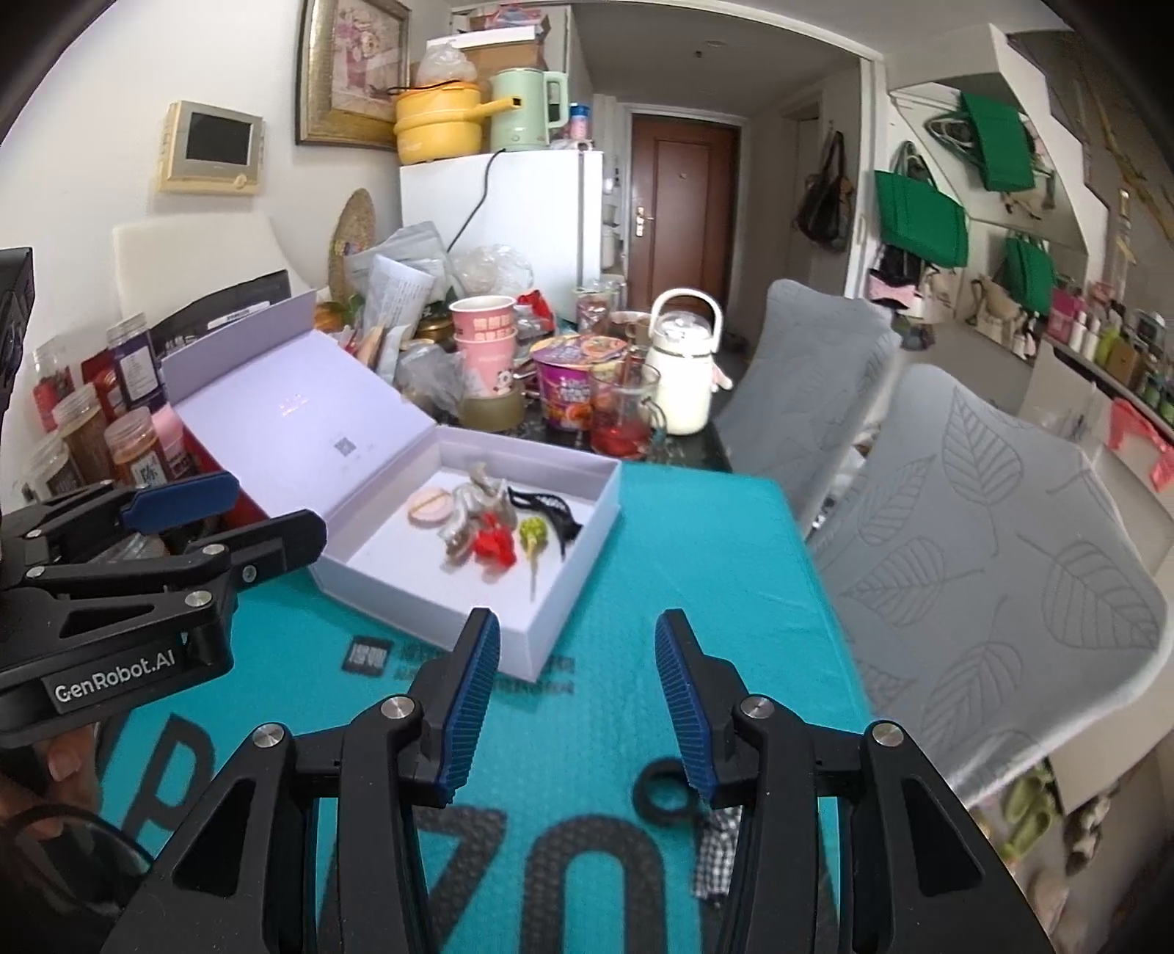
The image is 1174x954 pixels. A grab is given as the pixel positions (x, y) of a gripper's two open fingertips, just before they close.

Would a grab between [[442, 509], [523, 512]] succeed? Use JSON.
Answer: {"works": true}

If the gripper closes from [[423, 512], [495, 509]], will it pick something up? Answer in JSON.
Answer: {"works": false, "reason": "finger_hits_object"}

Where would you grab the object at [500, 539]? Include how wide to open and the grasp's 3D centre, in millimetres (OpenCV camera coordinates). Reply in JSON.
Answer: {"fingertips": [[442, 509], [519, 509]], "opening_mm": 76, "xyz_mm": [-94, 8, 431]}

